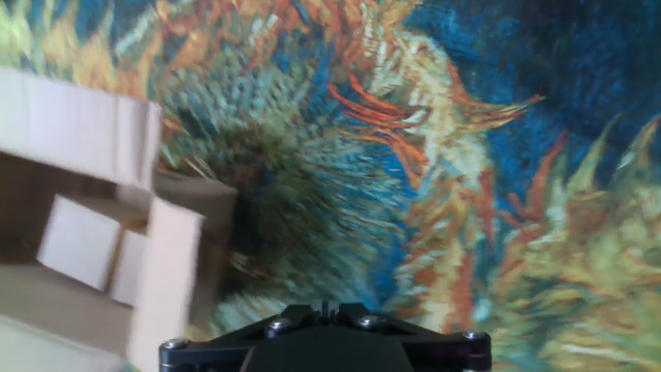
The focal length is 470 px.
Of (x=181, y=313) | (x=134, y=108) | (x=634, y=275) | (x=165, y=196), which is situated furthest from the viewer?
(x=634, y=275)

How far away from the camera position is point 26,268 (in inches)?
15.84

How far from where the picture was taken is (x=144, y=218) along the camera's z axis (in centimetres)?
42.0

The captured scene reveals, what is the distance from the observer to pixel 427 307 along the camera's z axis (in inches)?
16.01

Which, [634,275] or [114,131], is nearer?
[114,131]

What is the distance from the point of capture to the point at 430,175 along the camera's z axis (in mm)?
408

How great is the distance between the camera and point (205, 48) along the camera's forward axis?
0.443m

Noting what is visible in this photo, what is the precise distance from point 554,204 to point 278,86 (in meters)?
0.262

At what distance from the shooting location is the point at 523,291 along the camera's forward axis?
1.297ft

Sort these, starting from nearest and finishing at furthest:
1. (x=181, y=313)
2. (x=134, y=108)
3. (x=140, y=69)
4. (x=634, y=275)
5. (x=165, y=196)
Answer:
(x=181, y=313), (x=134, y=108), (x=165, y=196), (x=634, y=275), (x=140, y=69)

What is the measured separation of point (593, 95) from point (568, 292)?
0.540ft

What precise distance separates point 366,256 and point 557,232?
6.36 inches

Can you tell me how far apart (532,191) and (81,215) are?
1.234 feet

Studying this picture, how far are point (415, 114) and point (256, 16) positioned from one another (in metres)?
0.174

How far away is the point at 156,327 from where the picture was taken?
28.0cm

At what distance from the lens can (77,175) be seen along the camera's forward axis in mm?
451

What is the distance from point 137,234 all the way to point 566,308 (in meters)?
0.357

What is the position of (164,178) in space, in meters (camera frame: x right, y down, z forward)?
(-0.134, -0.006, 0.379)

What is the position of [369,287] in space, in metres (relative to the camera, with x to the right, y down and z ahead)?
(0.034, 0.090, 0.414)

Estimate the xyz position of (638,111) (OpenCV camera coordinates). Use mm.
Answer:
(253, -61, 383)

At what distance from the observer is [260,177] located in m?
0.433

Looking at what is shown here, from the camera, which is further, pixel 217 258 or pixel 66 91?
pixel 217 258

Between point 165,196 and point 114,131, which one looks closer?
point 114,131
